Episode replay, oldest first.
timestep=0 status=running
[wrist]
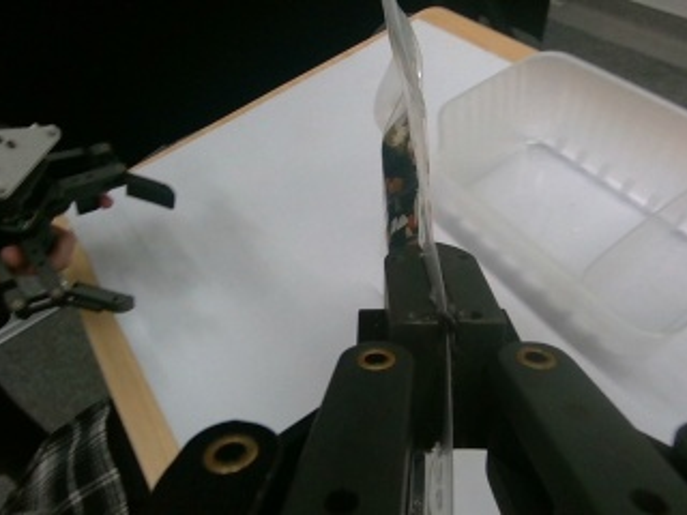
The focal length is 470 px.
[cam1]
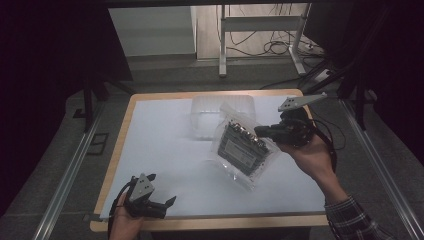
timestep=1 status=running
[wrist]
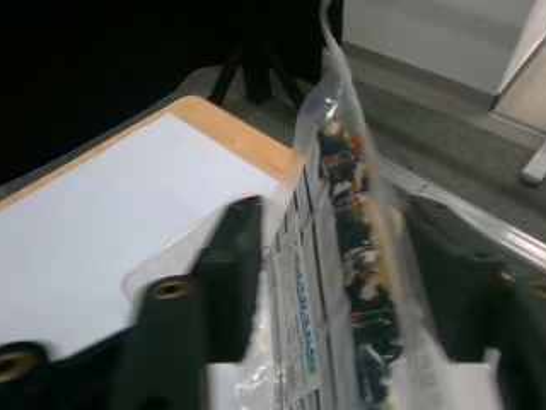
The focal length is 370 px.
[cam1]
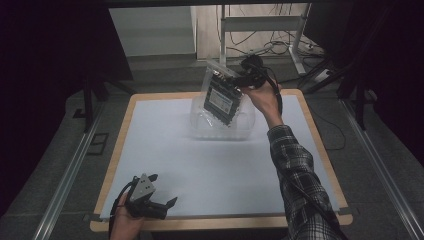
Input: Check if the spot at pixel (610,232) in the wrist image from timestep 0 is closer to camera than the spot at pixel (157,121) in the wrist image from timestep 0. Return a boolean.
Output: True
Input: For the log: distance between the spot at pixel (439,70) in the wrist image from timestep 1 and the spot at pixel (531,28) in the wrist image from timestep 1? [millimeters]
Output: The straight-line distance between the spot at pixel (439,70) in the wrist image from timestep 1 and the spot at pixel (531,28) in the wrist image from timestep 1 is 355 mm.
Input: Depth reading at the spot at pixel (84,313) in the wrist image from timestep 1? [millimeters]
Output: The depth of the spot at pixel (84,313) in the wrist image from timestep 1 is 351 mm.
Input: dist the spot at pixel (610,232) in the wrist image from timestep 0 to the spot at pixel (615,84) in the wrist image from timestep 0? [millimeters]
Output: The Euclidean distance from the spot at pixel (610,232) in the wrist image from timestep 0 to the spot at pixel (615,84) in the wrist image from timestep 0 measures 120 mm.
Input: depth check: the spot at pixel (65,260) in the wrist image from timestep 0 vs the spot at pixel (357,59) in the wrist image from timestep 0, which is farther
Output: Depth comparison of the spot at pixel (65,260) in the wrist image from timestep 0 and the spot at pixel (357,59) in the wrist image from timestep 0: the farther is the spot at pixel (357,59) in the wrist image from timestep 0.
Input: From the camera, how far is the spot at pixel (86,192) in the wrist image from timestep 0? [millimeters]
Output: From the lens, the spot at pixel (86,192) in the wrist image from timestep 0 is about 375 mm away.
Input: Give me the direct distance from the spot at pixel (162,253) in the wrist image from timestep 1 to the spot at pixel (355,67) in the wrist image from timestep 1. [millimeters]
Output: In the real scene, the spot at pixel (162,253) in the wrist image from timestep 1 and the spot at pixel (355,67) in the wrist image from timestep 1 are separated by 1617 mm, point to point.
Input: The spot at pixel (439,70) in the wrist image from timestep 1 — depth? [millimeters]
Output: The spot at pixel (439,70) in the wrist image from timestep 1 is at a depth of 1548 mm.
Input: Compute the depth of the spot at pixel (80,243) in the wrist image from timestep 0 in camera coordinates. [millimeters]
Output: The distance from the camera to the spot at pixel (80,243) in the wrist image from timestep 0 is 489 mm.
